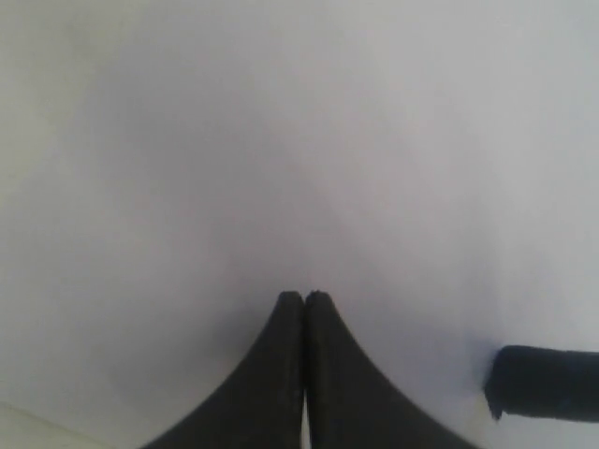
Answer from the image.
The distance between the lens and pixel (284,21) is 0.135 m.
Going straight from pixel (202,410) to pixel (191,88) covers 0.083 m.
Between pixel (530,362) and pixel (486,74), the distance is 0.097 m.
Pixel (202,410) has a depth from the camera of 0.068 m.
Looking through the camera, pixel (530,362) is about 0.148 m away.
